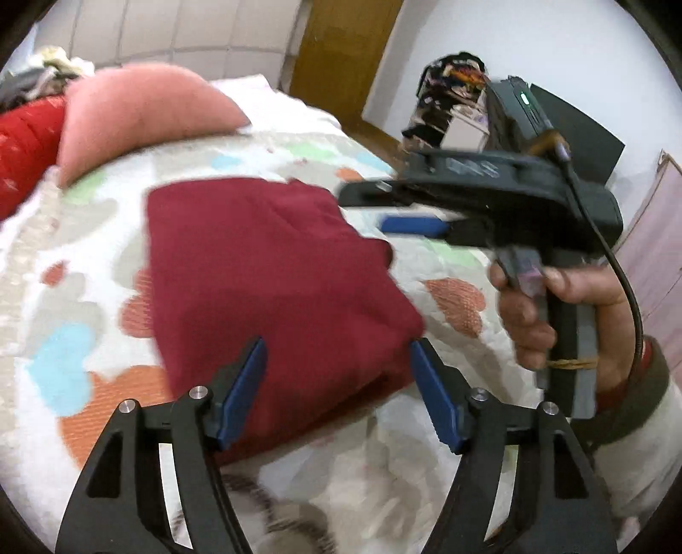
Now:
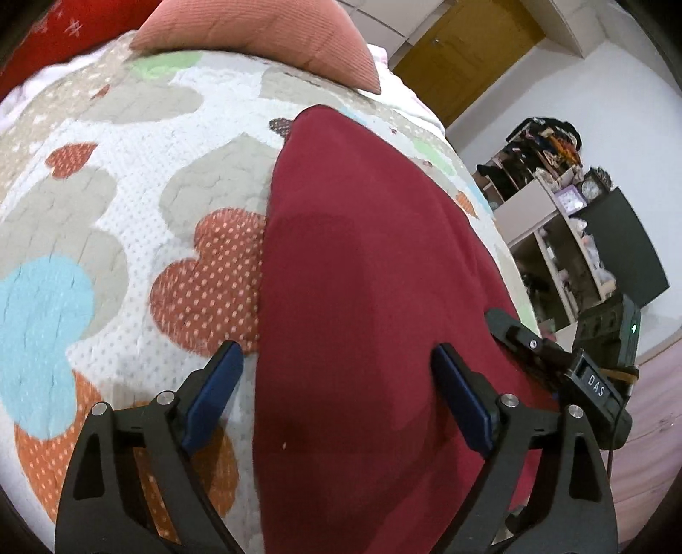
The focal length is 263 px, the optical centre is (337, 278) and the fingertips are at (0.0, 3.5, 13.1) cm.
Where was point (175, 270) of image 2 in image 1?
[130, 304]
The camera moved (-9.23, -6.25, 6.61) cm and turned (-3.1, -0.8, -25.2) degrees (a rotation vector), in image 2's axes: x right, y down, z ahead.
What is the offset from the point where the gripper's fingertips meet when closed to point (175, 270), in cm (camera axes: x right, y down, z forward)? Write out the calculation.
In image 1: (130, 304)
Lens distortion: too large to triangulate
Estimated depth ≈ 11.3 cm
Right of the camera ≈ -8.0 cm
Down from the camera ≈ -0.4 cm
From the fingertips = (right, down, depth) − fingertips = (-8.0, -0.4, 11.3) − (0.0, 3.5, 13.1) = (-8.0, -3.9, -1.8) cm
Between the fingers? no
